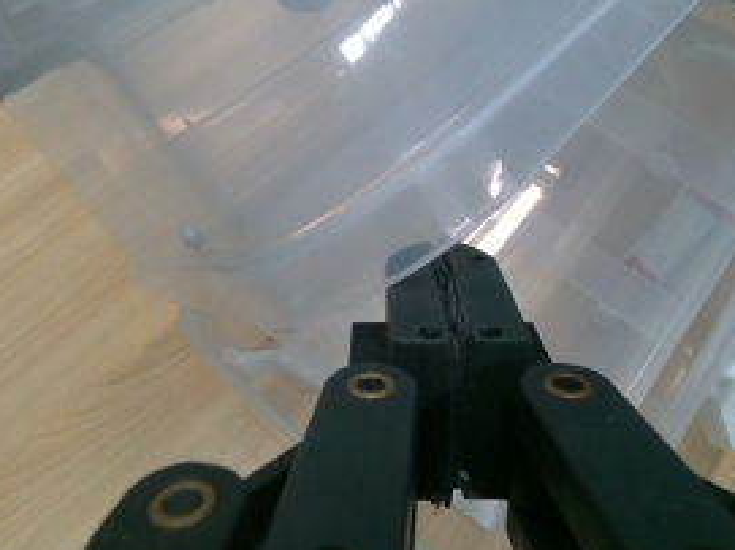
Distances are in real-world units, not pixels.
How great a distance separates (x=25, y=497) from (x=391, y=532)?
309mm

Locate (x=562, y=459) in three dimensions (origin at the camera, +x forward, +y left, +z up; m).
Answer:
(0.061, -0.020, -0.019)

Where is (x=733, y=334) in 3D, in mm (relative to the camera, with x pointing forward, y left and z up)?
(243, -153, -25)

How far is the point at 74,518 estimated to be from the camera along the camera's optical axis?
291mm

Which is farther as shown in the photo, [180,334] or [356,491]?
[180,334]

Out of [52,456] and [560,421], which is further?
[52,456]

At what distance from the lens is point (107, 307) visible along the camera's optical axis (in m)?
0.346

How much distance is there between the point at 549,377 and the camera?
0.246ft

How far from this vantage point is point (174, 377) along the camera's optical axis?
1.069 feet

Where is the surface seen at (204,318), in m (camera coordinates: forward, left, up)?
(0.342, 0.094, -0.025)

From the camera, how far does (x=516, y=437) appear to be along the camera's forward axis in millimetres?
79

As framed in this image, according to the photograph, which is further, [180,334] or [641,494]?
[180,334]

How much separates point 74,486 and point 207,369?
0.277 ft

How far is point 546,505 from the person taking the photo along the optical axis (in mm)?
71

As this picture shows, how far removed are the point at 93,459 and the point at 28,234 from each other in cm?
15.4

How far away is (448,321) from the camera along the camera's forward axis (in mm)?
90

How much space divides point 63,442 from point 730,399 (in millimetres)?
323

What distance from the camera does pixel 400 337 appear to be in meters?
0.083

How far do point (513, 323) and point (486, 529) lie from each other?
0.799ft

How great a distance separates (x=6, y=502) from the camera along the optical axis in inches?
11.56

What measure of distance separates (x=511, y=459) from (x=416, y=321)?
2.3 cm
